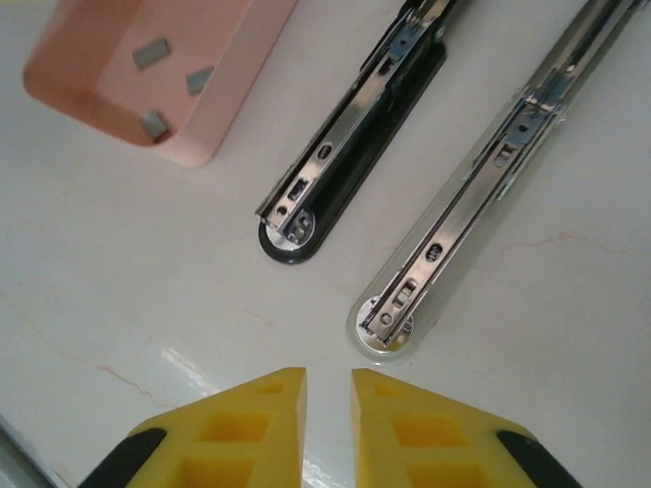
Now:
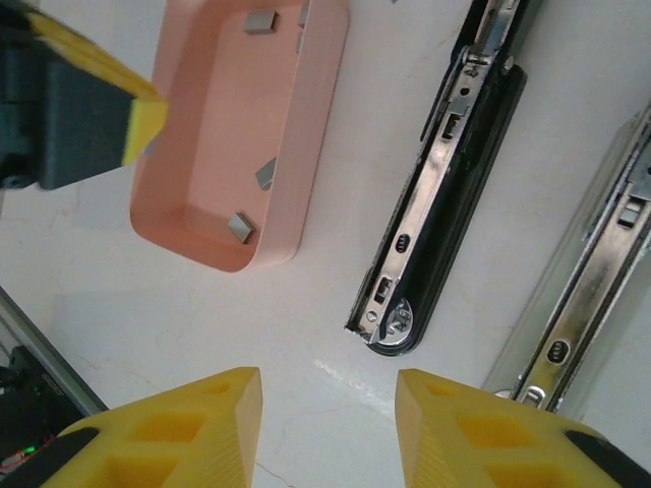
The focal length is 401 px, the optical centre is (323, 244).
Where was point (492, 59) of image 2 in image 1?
[429, 24]
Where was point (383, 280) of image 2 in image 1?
[300, 181]
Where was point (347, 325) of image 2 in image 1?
[258, 211]
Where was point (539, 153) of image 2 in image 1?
[444, 114]
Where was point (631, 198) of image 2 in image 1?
[504, 146]
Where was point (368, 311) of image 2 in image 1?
[280, 205]
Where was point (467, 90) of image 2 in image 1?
[404, 42]
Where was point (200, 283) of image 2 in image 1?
[88, 176]
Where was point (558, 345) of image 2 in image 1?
[435, 248]
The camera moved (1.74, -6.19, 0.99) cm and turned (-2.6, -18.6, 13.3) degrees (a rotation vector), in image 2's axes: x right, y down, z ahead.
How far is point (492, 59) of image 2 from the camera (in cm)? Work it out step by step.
In image 1: (429, 24)
Lens distortion: small
With the camera's turn undone = (429, 24) rotated by (2.6, 18.6, -13.3) degrees = (522, -70)
Parallax in y = -70 - 59 = -129 px
Pixels from centre = -70 - 244 = -314 px
Depth = (focal length * move down - pixels from centre * move ahead) / parallax = (401 * (-6.19) - (-314) * 0.99) / (-129) = (-2482.19 - (-310.86)) / (-129) = -2171.33 / (-129) = 16.8 cm
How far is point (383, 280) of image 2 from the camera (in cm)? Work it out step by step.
In image 1: (300, 181)
Lens distortion: small
With the camera's turn undone = (300, 181) rotated by (2.6, 18.6, -13.3) degrees = (415, 152)
Parallax in y = 152 - 280 = -128 px
Pixels from centre = 152 - 244 = -92 px
Depth = (focal length * move down - pixels from centre * move ahead) / parallax = (401 * (-6.19) - (-92) * 0.99) / (-128) = (-2482.19 - (-91.08)) / (-128) = -2391.11 / (-128) = 18.7 cm
